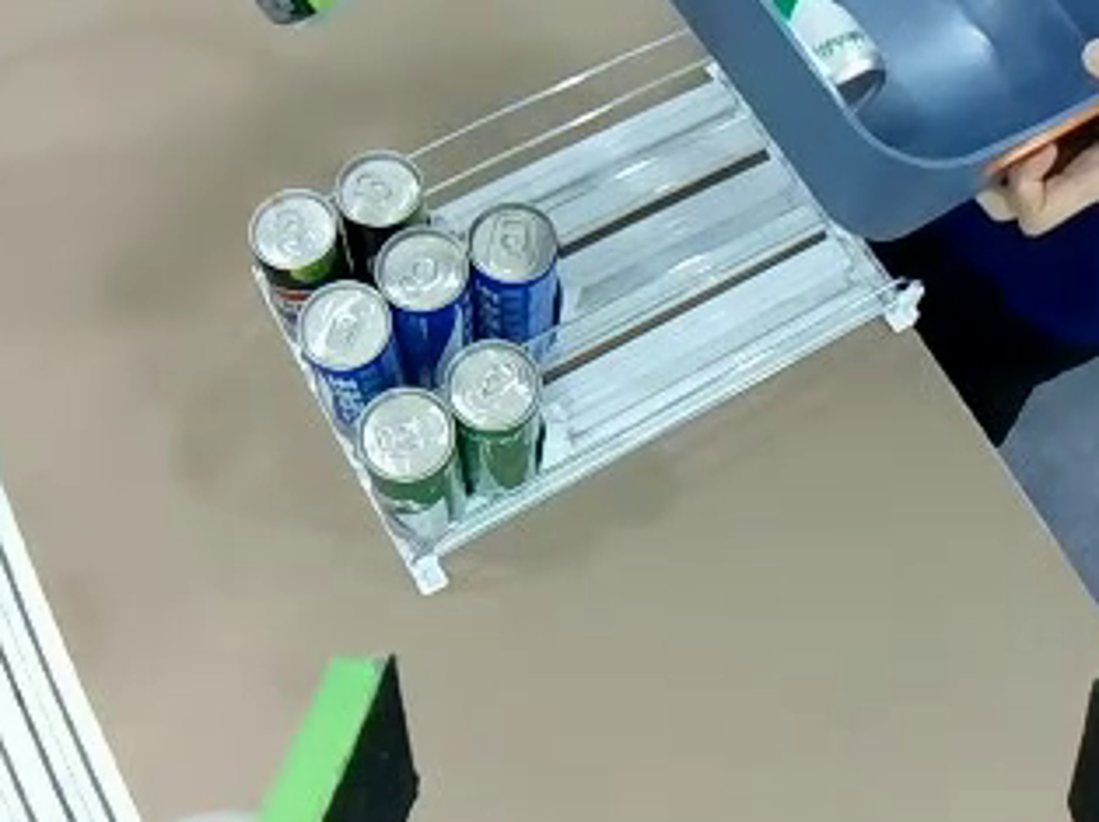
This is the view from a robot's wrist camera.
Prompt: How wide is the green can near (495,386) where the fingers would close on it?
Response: About 46 mm.

